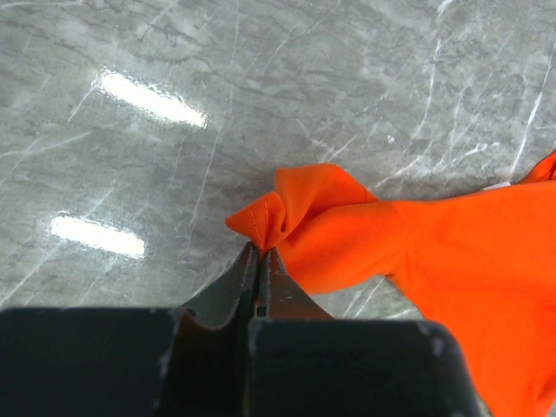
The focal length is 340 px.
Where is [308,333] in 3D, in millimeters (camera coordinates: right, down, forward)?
(3, 12, 33)

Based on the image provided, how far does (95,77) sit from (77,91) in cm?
1.4

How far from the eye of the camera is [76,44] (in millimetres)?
214

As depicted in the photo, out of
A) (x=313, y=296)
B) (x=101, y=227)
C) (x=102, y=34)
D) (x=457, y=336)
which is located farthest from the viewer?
(x=457, y=336)

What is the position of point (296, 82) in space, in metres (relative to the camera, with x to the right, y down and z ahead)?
(0.015, -0.098, 0.259)

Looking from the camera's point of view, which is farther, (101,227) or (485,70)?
(485,70)

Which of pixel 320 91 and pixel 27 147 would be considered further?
pixel 320 91

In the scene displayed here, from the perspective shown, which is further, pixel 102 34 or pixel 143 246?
pixel 143 246

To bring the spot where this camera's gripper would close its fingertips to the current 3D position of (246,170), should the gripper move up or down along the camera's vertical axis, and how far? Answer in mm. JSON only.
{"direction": "up", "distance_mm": 48}

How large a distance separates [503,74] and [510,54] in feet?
0.06

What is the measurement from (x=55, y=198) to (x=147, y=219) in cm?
6.1

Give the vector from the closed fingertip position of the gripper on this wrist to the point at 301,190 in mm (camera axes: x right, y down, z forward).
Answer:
(24, -33, 104)

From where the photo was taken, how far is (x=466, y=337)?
372mm

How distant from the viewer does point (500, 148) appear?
329 millimetres

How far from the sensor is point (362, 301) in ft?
1.04

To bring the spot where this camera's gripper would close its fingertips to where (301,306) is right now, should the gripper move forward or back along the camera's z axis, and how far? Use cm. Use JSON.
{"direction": "back", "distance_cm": 6.8}

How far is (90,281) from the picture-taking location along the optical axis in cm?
24.6

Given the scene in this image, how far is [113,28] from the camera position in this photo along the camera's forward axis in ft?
0.71

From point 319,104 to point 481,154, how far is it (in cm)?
17.5

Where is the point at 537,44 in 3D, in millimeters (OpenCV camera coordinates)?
(244, -156, 316)

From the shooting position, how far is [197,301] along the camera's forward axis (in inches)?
3.30

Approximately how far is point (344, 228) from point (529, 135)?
22.5 centimetres

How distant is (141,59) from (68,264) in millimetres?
151

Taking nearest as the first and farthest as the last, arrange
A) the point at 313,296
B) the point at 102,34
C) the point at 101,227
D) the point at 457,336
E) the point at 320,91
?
the point at 102,34 < the point at 101,227 < the point at 320,91 < the point at 313,296 < the point at 457,336

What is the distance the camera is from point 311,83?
262 millimetres

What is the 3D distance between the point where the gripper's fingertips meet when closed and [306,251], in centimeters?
12.6

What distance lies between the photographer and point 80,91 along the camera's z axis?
220 millimetres
